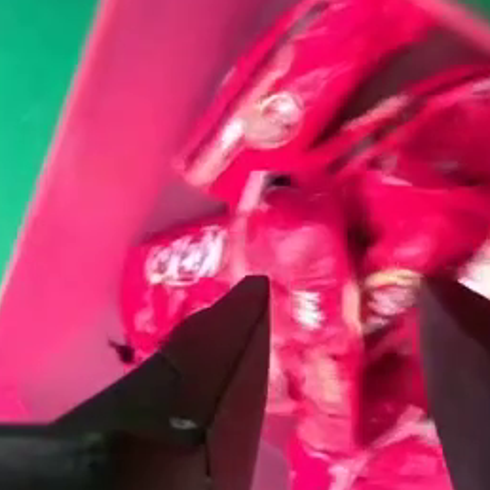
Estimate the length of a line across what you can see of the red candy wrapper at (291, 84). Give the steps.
Physical size: about 2.8 cm
Edges: (252, 48), (330, 120)
Size in the image = sqrt((330 - 252)^2 + (120 - 48)^2) = 106 px
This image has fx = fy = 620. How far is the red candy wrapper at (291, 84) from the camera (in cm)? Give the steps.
Distance from the camera = focal length * physical size / size in the image = 620 * 2.8 / 106 = 16.4 cm
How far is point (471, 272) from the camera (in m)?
0.129
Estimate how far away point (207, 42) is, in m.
0.156
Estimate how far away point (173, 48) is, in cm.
14.2
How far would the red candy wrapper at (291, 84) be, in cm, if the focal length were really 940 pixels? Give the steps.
Distance from the camera = focal length * physical size / size in the image = 940 * 2.8 / 106 = 24.8 cm
